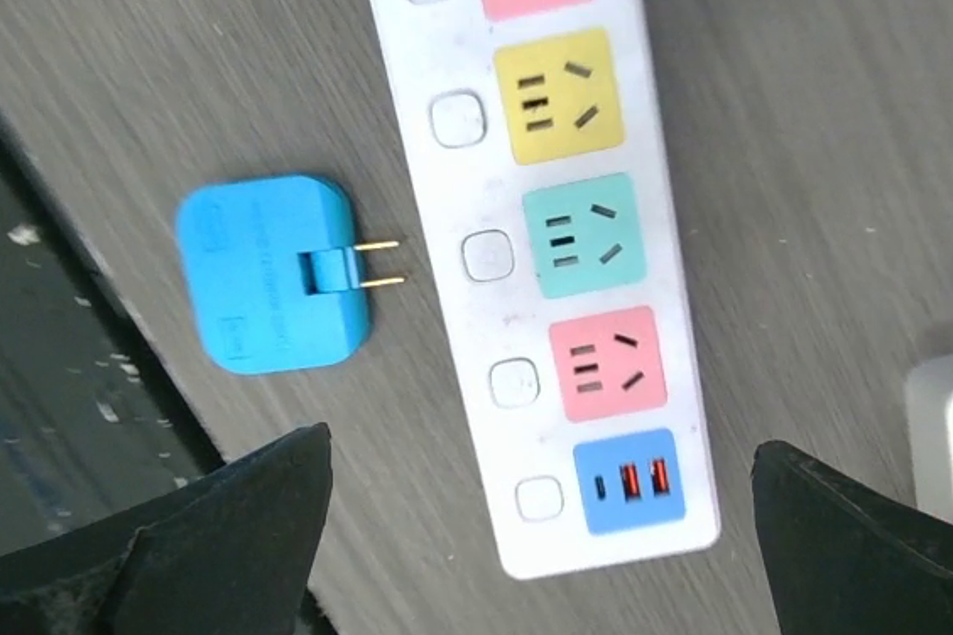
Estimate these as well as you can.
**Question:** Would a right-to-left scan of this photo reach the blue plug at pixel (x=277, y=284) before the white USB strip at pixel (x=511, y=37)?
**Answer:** no

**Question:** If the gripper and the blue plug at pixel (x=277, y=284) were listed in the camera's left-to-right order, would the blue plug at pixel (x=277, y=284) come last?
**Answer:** no

